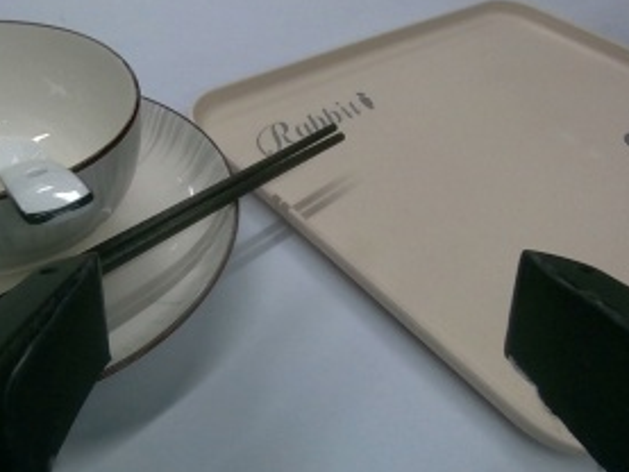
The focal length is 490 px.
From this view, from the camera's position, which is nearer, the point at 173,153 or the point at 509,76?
the point at 173,153

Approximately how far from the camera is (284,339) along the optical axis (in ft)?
0.660

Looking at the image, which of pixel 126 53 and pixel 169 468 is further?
pixel 126 53

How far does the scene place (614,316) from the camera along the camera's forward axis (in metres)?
0.076

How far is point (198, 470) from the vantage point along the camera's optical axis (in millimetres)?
160

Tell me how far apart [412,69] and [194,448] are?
1.025 feet

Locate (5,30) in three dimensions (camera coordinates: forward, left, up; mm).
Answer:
(192, 129, 86)

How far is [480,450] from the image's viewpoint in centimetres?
18.7

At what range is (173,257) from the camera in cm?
20.7

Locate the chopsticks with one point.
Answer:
(210,200)

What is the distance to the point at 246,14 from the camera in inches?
15.68

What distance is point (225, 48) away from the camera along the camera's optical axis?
35.5 cm

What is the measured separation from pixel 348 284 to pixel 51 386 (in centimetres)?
16.9

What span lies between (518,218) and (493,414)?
0.122 metres

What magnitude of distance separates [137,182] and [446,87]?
239 mm

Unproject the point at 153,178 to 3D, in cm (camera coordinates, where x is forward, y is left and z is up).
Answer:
(23.8, 8.0, 2.9)

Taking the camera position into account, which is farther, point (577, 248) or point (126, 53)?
point (126, 53)

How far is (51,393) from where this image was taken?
68 mm
